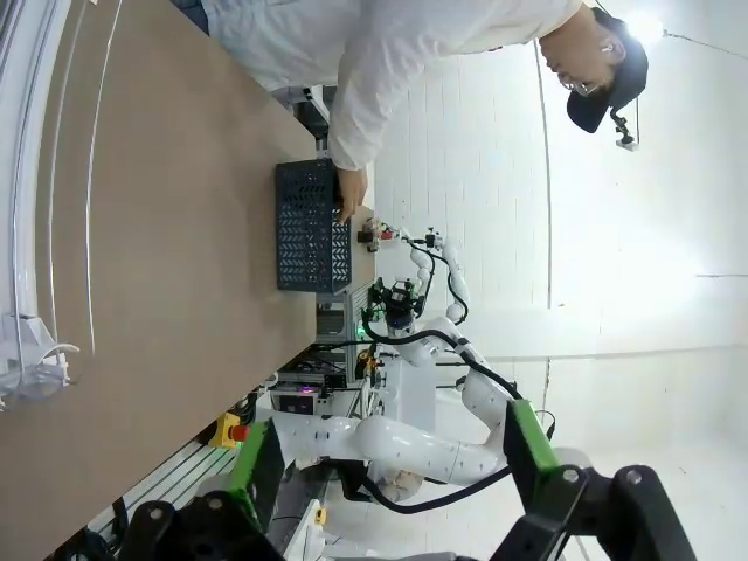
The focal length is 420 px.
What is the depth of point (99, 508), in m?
0.335
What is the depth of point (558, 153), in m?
4.044
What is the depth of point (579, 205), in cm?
403.8
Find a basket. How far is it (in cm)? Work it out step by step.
Pixel: (312, 244)
Edge pixels: (311, 160), (314, 291)
Size in the image = √((314 − 311)² + (291 − 160)²) = 131 px
Real size ≈ 27.8 cm
Distance from the camera = focal length × real size / size in the image = 420 × 27.8 / 131 = 89.1 cm
